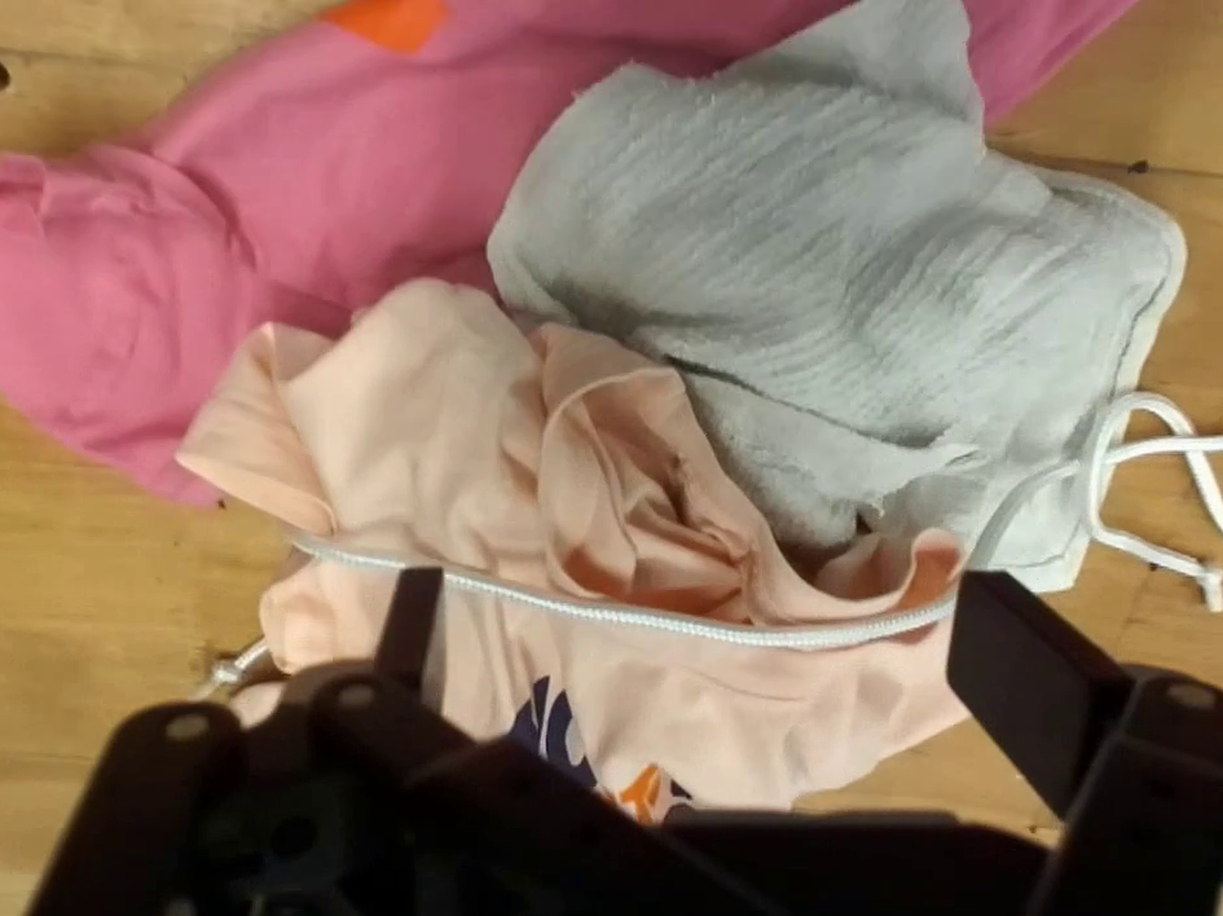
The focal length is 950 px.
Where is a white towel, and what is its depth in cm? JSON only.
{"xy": [804, 247], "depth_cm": 27.6}
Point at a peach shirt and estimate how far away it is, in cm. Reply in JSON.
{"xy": [454, 414], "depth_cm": 27.6}
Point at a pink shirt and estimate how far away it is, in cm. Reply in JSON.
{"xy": [105, 286], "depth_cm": 33.7}
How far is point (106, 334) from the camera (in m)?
0.34
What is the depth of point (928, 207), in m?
0.28
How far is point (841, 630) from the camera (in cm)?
27.9
